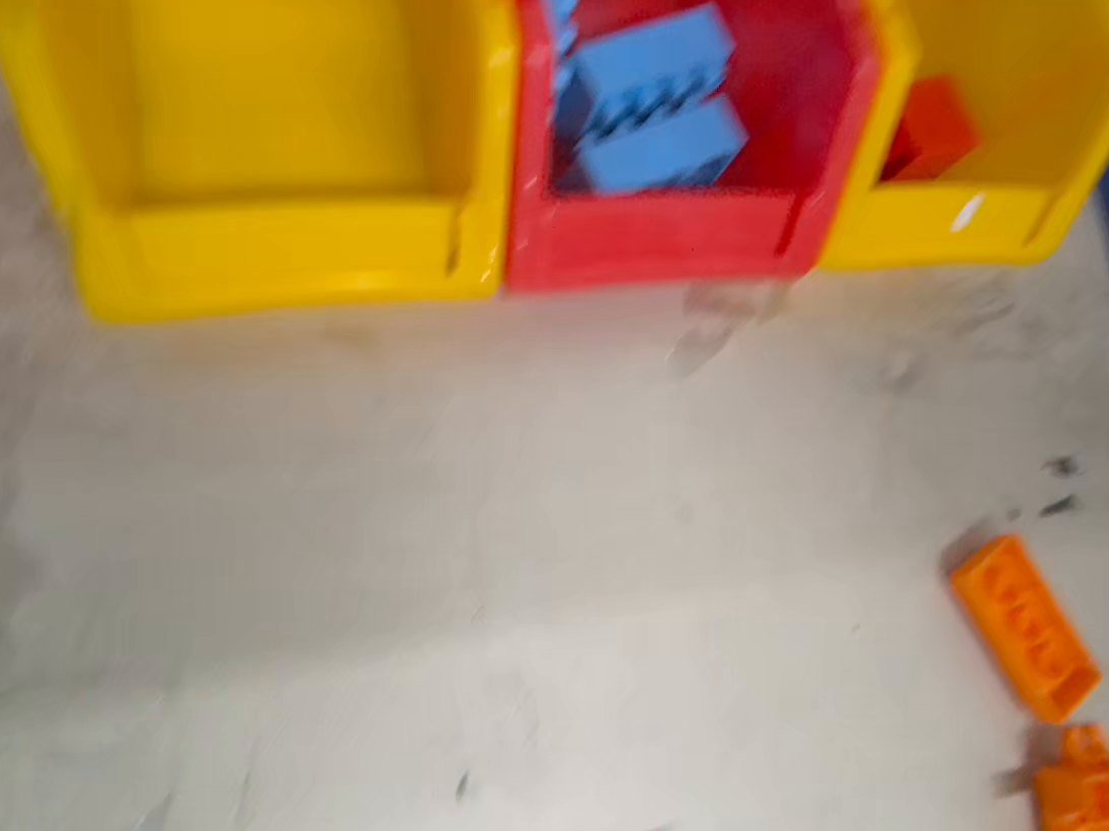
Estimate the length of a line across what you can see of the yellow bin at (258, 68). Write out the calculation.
Real size ≈ 11.9 cm
Edges: (19, 115), (515, 115)
Size in the image = 515 - 19 = 496 px
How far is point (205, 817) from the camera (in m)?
0.198
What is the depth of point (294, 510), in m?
0.221
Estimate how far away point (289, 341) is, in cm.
23.1
